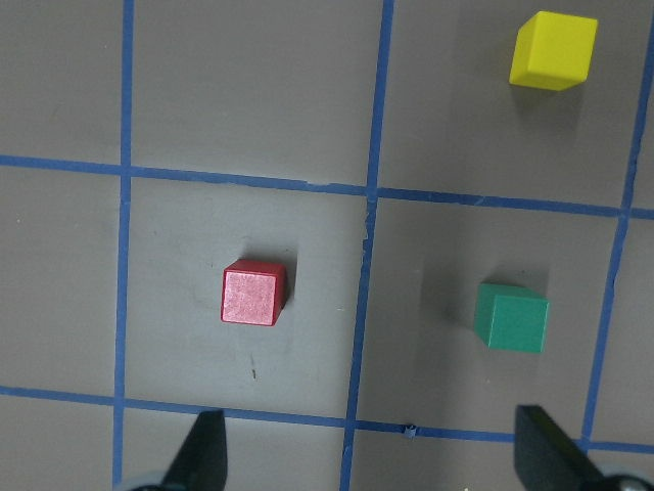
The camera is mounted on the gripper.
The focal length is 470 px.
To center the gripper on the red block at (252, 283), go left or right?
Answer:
Left.
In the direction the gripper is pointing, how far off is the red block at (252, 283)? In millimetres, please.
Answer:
255 millimeters.
